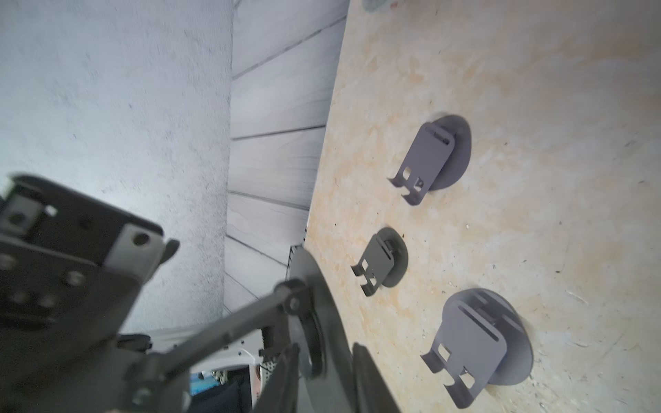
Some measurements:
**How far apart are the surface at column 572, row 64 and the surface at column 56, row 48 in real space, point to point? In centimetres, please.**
About 71.7 centimetres, straight-line.

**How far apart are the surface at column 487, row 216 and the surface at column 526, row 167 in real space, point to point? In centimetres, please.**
About 5.1 centimetres, straight-line.

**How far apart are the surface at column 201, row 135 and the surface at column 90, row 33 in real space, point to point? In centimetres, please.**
About 22.0 centimetres, straight-line.

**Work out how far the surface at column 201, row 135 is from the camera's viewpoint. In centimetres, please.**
Estimated at 53.7 centimetres.

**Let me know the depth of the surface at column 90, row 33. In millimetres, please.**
The camera is 414 millimetres from the surface at column 90, row 33.

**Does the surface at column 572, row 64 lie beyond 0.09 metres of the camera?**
Yep

